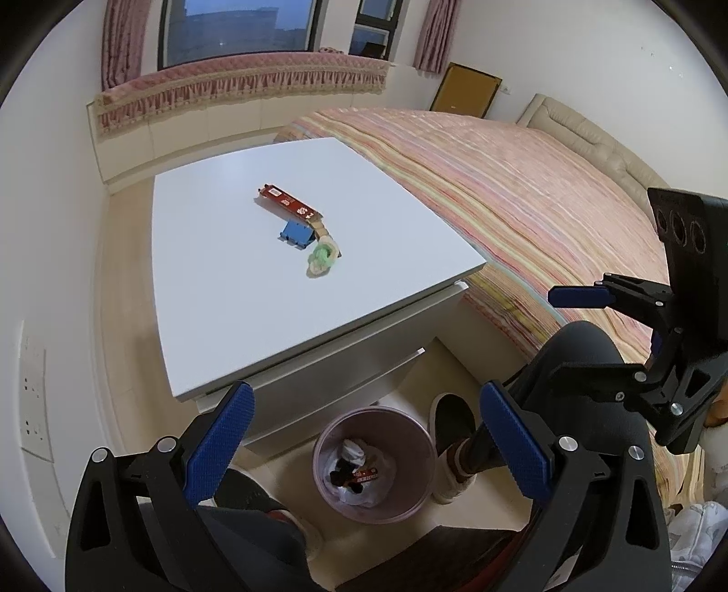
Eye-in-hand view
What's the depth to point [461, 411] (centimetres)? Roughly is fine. 65 cm
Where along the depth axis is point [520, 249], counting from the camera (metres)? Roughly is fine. 0.51 m
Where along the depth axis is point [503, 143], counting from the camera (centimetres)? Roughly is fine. 105 cm
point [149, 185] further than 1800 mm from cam nope
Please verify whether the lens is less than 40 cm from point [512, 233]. nope
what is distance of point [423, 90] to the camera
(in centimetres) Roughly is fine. 236 cm
